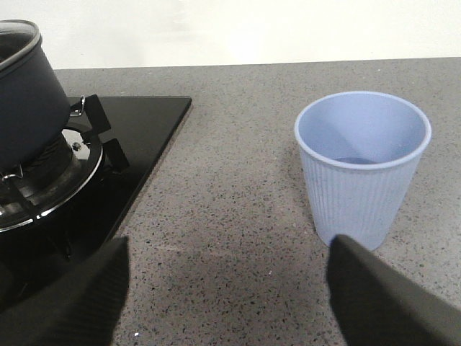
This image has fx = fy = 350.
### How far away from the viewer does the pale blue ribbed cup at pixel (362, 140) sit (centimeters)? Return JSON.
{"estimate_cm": 27.4}

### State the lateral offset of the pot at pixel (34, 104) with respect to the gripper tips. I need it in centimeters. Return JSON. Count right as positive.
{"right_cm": -17.6}

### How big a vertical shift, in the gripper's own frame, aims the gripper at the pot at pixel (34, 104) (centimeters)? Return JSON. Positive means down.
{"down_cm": -1.0}

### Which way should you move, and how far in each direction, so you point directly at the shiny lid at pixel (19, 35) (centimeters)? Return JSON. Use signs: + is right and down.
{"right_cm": -19.8, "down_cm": -6.8}

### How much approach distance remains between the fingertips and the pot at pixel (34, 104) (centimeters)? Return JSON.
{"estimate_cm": 22.2}

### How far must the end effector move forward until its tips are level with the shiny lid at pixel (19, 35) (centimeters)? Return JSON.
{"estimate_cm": 26.1}

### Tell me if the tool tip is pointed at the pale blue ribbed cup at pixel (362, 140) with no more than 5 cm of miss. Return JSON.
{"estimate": false}

